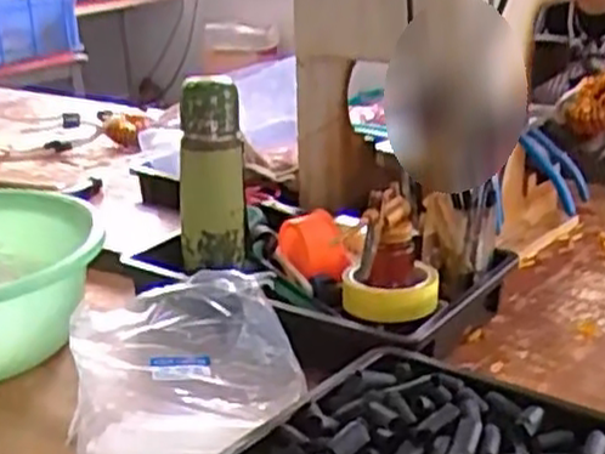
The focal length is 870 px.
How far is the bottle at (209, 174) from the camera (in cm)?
89.7
